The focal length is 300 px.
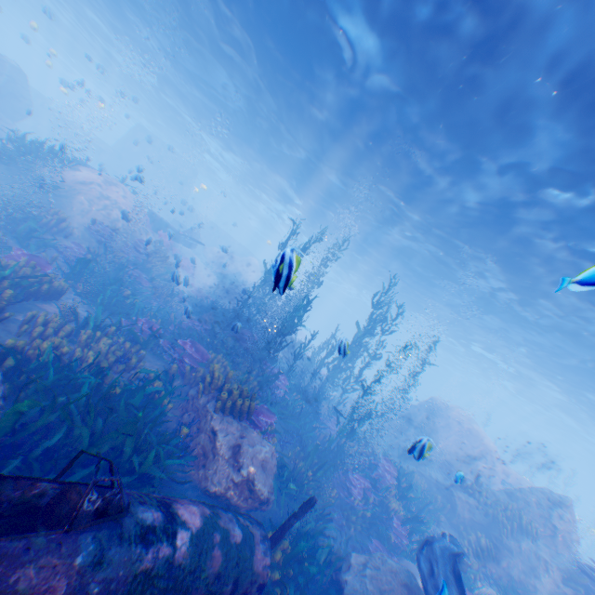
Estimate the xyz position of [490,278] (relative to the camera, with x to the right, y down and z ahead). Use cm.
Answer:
(1174, -116, 1811)

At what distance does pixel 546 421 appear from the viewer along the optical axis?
42812 millimetres

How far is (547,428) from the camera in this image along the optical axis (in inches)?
1829

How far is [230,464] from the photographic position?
21.2 ft

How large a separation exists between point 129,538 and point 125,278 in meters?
12.3

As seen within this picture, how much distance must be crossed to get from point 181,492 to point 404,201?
16.7m

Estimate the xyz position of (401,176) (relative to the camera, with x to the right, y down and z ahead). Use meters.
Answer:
(5.27, -6.17, 15.12)

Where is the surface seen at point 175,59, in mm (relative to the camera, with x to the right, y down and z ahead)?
(-8443, -16405, 20547)

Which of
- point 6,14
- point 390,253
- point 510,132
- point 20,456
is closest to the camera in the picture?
point 20,456

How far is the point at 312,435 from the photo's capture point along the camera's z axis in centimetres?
1324

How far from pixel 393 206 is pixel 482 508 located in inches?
619

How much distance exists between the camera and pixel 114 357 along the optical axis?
7930mm

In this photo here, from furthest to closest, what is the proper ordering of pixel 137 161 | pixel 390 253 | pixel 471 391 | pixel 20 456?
pixel 471 391 > pixel 137 161 > pixel 390 253 > pixel 20 456

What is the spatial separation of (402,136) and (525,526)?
1626 cm

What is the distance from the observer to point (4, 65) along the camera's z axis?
20375 mm

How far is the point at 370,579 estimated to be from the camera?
6590 millimetres

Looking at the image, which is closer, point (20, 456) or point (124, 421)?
point (20, 456)

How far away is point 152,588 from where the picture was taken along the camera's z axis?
3023mm

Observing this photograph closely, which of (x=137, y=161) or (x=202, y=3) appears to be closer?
(x=202, y=3)

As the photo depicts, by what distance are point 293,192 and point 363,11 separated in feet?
64.3

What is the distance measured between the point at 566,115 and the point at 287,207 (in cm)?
2839

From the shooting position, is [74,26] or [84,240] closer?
[84,240]

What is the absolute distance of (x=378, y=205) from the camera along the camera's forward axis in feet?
63.9
